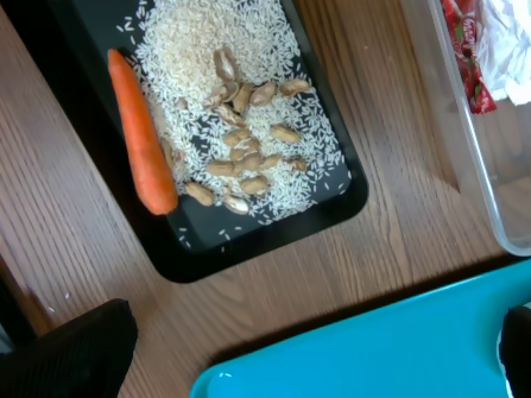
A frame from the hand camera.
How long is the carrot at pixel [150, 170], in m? 0.134
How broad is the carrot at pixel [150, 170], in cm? 2.3
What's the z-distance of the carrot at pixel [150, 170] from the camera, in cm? 30.7
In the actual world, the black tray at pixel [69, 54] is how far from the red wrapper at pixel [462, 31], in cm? 29.9
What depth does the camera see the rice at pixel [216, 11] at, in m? 0.297
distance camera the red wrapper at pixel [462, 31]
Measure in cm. 27.1
